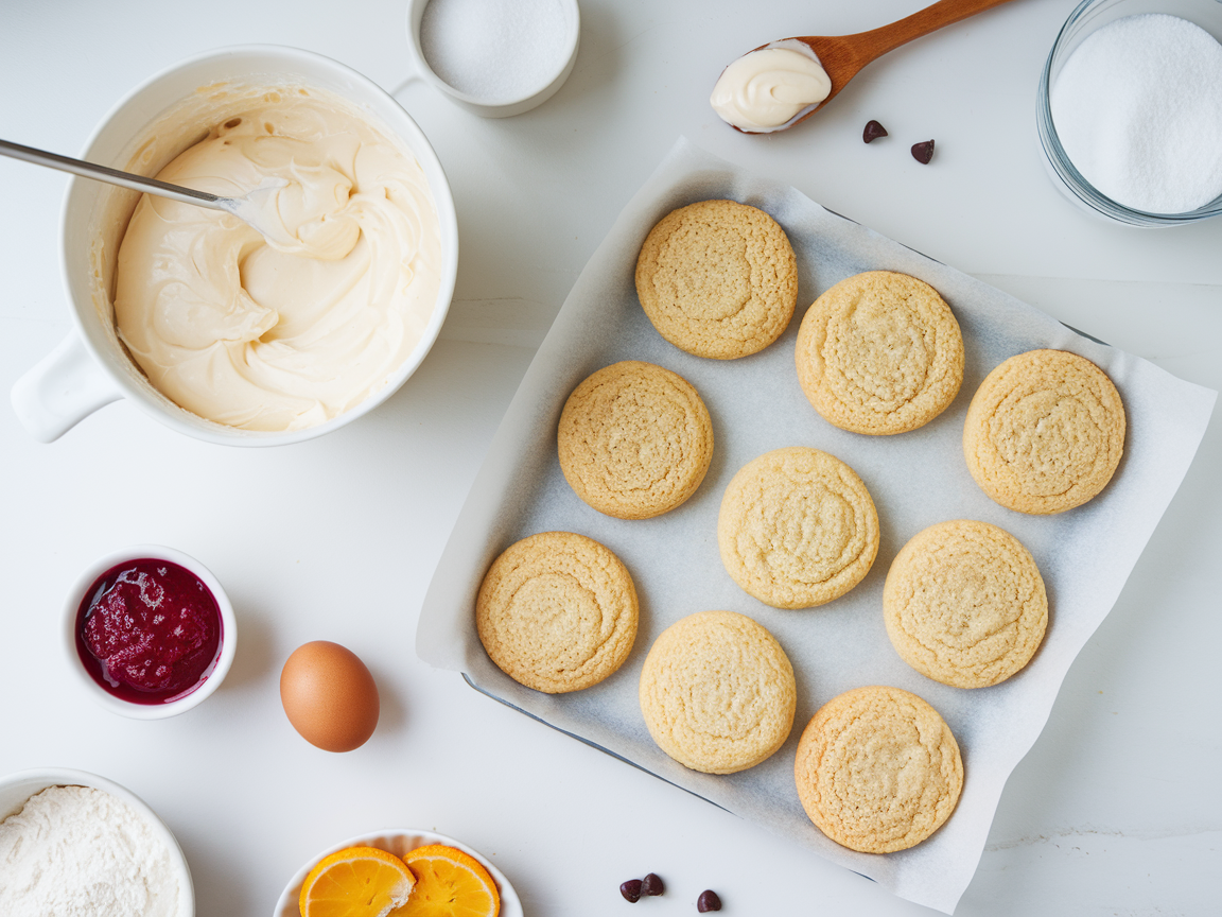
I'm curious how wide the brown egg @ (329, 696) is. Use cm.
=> My estimate is 4 centimeters.
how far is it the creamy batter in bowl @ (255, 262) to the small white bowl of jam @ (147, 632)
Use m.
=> Somewhere around 0.18 meters.
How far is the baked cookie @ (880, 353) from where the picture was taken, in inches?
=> It's roughly 20 inches from the lens.
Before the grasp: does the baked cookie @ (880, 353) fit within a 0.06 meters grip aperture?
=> No
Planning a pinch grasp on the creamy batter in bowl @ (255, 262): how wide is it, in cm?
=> The creamy batter in bowl @ (255, 262): about 17 centimeters.
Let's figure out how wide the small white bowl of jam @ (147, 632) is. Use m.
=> Just about 0.08 meters.
